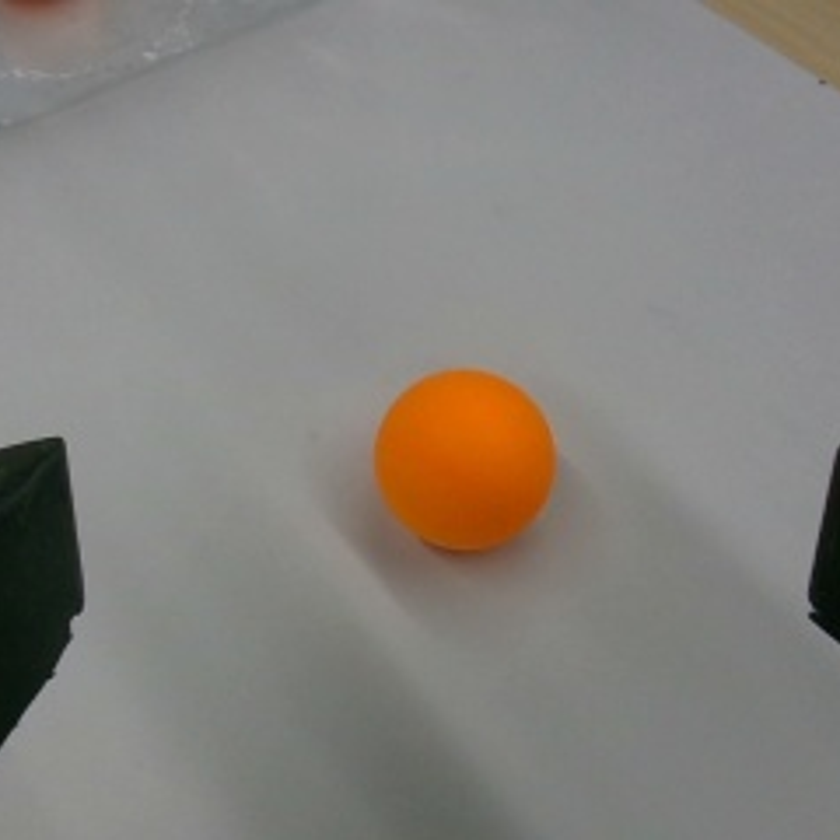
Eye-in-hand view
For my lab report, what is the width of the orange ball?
3.8 cm
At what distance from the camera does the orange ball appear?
15.4 cm
